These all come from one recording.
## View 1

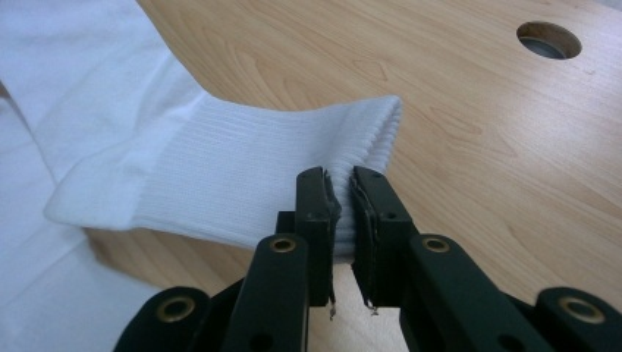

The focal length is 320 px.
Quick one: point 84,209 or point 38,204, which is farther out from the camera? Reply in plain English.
For point 38,204 versus point 84,209, the deeper object is point 38,204.
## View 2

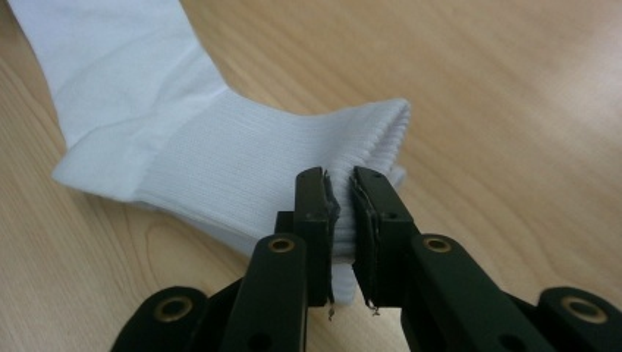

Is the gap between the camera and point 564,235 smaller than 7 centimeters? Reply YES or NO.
NO
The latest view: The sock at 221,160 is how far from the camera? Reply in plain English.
The sock at 221,160 sits 15.3 centimeters from the camera.
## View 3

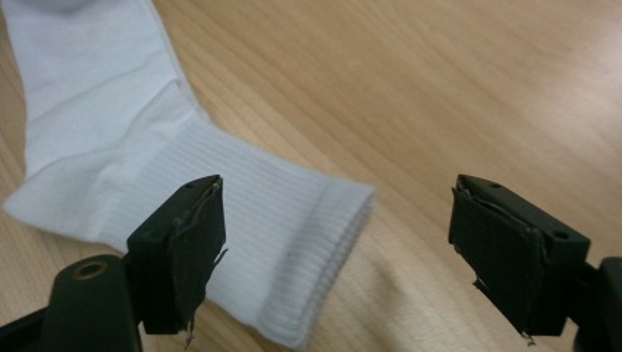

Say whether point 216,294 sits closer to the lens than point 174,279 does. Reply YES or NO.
NO
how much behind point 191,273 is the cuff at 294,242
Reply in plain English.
Taking point 191,273 as the reference, the cuff at 294,242 is farther away by 6.5 centimeters.
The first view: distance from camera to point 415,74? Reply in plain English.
In camera coordinates, point 415,74 has a depth of 23.8 centimeters.
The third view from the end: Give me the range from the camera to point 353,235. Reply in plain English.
The camera sees point 353,235 at a depth of 8.6 centimeters.
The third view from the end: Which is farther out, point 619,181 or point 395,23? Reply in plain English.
Of point 619,181 and point 395,23, the one with the larger depth is point 395,23.
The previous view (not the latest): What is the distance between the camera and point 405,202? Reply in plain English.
As far as I can tell, point 405,202 is 15.8 centimeters from the camera.
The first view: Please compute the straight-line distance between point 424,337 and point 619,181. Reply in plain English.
As the crow flies, point 424,337 to point 619,181 is 21.0 centimeters.
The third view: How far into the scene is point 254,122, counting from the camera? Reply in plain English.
Measured from the camera, point 254,122 is 17.9 centimeters away.
